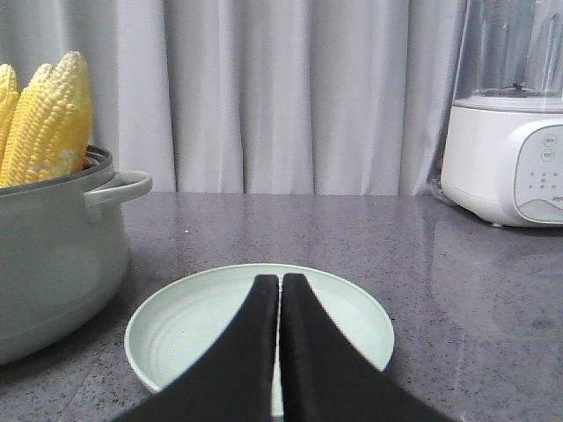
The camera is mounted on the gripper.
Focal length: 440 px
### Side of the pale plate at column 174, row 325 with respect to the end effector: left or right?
Left

